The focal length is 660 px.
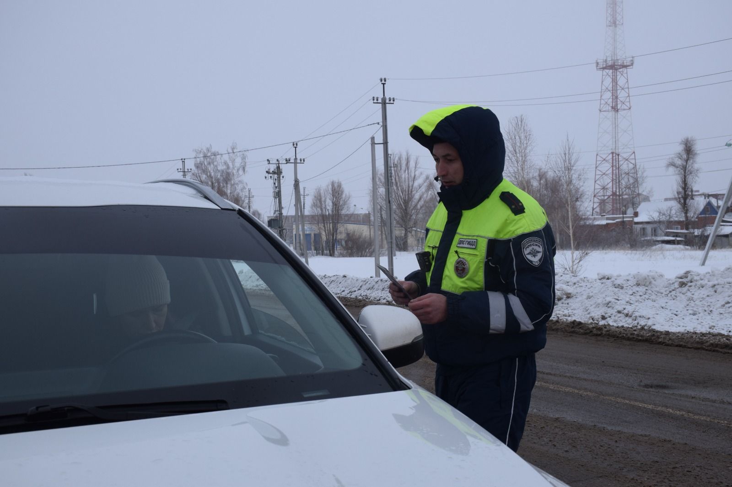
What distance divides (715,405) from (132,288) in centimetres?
557

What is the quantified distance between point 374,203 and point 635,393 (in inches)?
1008

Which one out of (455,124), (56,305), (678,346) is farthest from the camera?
(678,346)

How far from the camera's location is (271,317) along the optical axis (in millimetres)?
2498

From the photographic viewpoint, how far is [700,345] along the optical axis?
8.96 meters

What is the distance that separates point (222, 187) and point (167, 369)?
65025mm

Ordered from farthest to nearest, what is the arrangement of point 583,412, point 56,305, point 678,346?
point 678,346 > point 583,412 > point 56,305

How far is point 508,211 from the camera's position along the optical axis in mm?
2586

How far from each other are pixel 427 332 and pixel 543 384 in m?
4.41

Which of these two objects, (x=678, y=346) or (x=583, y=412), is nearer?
(x=583, y=412)

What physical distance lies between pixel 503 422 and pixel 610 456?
2437mm

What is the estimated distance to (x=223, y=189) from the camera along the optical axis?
65.1 meters

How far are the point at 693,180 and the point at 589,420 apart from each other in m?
64.0

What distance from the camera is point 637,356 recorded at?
8383mm

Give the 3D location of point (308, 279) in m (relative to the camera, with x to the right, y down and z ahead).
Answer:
(-0.19, 0.12, 2.20)

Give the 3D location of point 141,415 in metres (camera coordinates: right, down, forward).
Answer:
(-0.54, 0.42, 1.59)

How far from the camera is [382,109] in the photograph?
108 ft

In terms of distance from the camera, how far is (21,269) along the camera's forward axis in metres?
1.85

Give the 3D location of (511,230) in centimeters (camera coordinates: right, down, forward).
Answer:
(56, -5, 255)

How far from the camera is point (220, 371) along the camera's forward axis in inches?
72.7

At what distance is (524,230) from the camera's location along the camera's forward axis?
2.53 m

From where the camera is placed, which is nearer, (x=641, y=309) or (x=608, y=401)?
(x=608, y=401)
